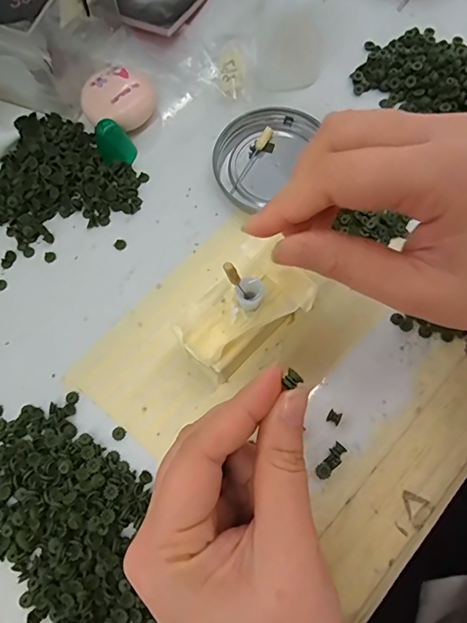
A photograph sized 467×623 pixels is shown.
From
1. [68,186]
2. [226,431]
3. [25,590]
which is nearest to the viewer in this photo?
[226,431]

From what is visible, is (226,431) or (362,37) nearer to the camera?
(226,431)

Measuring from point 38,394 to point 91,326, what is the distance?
0.158ft

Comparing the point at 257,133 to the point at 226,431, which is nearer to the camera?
the point at 226,431

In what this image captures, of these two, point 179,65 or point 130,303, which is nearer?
point 130,303

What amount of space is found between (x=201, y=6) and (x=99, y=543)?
0.36 meters

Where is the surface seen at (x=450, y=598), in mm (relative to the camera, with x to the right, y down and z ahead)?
(153, 202, 312)

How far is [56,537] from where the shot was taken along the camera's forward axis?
0.712ft

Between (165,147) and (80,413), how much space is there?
18.2cm

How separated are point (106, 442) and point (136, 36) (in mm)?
284

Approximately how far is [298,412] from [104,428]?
0.13 m

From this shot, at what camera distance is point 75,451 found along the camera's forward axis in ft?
0.78

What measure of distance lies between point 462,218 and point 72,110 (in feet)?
0.89

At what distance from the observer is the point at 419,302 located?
169 mm

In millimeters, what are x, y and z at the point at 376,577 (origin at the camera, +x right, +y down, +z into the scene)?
(70, 131, 218)

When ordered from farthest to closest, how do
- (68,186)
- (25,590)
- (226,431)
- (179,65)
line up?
(179,65) > (68,186) > (25,590) > (226,431)

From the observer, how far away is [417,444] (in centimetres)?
23.7

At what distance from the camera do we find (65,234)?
28.6cm

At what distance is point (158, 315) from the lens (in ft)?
0.87

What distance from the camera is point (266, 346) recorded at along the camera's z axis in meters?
0.26

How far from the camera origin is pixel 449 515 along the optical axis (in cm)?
39.1

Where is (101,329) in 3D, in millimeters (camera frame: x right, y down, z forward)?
(-79, 11, 266)

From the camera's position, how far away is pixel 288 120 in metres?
0.30
